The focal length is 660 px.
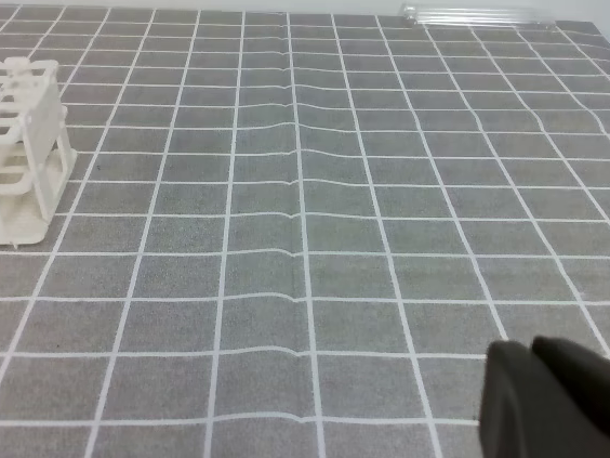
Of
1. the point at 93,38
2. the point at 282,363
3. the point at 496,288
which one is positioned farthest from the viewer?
the point at 93,38

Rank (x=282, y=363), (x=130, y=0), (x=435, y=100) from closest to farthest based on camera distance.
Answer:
1. (x=282, y=363)
2. (x=435, y=100)
3. (x=130, y=0)

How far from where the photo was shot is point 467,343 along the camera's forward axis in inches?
12.79

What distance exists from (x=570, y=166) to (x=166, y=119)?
29.9 cm

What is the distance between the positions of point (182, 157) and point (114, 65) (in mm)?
184

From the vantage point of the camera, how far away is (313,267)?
36.7 cm

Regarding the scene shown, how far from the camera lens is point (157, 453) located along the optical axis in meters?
0.263

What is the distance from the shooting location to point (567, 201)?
43.7 cm

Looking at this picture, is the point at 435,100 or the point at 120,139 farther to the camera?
the point at 435,100

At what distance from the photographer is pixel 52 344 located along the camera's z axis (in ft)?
1.015

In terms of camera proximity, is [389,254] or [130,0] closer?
[389,254]

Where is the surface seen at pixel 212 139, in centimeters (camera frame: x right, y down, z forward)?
(-6.9, -6.6, 48.7)

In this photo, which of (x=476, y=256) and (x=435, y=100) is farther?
(x=435, y=100)

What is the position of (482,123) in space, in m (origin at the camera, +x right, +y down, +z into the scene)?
(0.139, -0.082, 0.526)

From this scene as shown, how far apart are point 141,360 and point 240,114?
269 millimetres

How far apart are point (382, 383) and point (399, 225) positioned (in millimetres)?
130

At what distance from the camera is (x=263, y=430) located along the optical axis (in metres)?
0.275

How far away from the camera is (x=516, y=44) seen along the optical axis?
0.678 metres

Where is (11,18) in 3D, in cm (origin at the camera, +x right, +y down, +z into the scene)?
(-30.5, -21.7, 68.4)

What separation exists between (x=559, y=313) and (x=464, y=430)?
4.03 inches

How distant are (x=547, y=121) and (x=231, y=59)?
0.283 metres

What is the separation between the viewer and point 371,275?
0.364 meters

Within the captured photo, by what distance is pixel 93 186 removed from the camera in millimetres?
426
